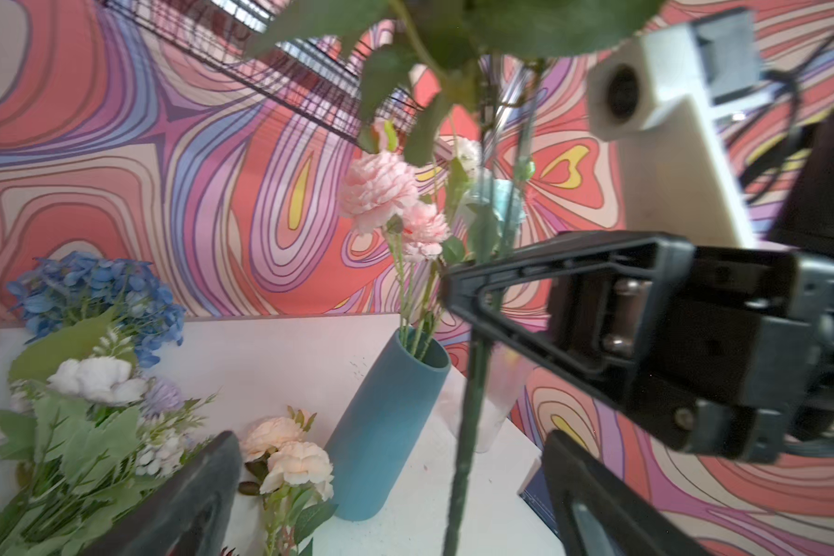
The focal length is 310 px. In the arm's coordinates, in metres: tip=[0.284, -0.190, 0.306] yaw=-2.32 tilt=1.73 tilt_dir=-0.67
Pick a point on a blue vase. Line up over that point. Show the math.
Blue vase: pixel (386, 433)
Spot straight below the gripper: below the picture
Error right in the picture: about 0.069 m
Error up in the picture: about 0.197 m
Picture right, in the arm's axes = (cos(yaw), sin(yaw)) = (cos(-2.32), sin(-2.32)) = (-0.681, -0.732)
Picture up, in the arm's axes = (-sin(yaw), cos(yaw)) = (0.732, -0.681)
Move = error right * picture right + error up * picture up = 0.069 * (-0.681, -0.732) + 0.197 * (0.732, -0.681) = (0.097, -0.185) m
Target = tip + move = (0.284, -0.190) + (0.097, -0.185) = (0.381, -0.375) m
Length of the move = sqrt(0.097^2 + (-0.185)^2) = 0.209 m
Lined up to begin with (within 0.02 m)? 0.209 >= 0.02, so no
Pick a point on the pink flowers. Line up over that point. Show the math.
Pink flowers: pixel (379, 192)
Spot straight below the gripper: below the picture
Error right in the picture: about -0.033 m
Error up in the picture: about 0.187 m
Picture right, in the arm's axes = (cos(yaw), sin(yaw)) = (cos(-2.32), sin(-2.32)) = (-0.681, -0.732)
Picture up, in the arm's axes = (-sin(yaw), cos(yaw)) = (0.732, -0.681)
Move = error right * picture right + error up * picture up = -0.033 * (-0.681, -0.732) + 0.187 * (0.732, -0.681) = (0.159, -0.103) m
Target = tip + move = (0.284, -0.190) + (0.159, -0.103) = (0.443, -0.293) m
Length of the move = sqrt(0.159^2 + (-0.103)^2) = 0.189 m
Lined up to begin with (within 0.02 m)? 0.189 >= 0.02, so no
